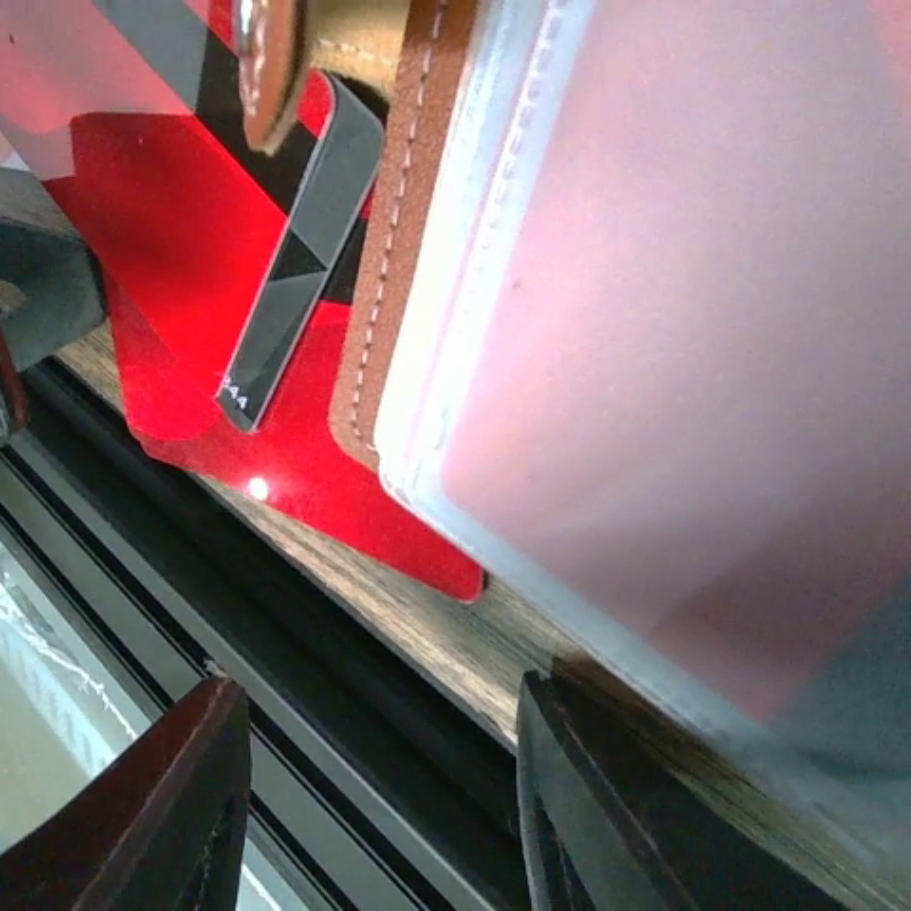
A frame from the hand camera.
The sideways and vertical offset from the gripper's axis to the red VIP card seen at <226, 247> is 0.9 in left and 2.1 in up.
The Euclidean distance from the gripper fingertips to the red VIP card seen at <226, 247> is 2.7 in.
